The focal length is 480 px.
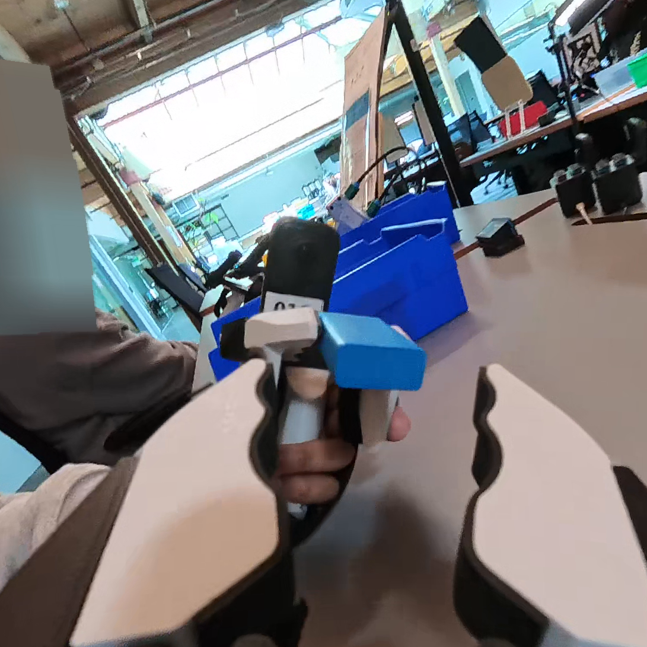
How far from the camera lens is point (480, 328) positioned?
0.469 m

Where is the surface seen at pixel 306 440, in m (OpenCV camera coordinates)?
(-0.007, 0.068, 0.265)

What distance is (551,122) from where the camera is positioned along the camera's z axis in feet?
8.065

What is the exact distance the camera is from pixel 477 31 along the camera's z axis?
99.25 inches

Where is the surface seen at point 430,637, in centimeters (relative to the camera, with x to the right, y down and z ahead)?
(4.7, 13.6, 18.3)

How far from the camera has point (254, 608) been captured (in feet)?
0.218

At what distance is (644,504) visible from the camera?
0.240 feet

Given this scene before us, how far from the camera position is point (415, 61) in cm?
159.2

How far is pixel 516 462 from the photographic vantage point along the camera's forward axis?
85 millimetres

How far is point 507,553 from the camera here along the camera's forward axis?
0.067 m

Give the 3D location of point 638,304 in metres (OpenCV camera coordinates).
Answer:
(0.252, -0.014, 0.355)

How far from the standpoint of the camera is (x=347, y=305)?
494 mm
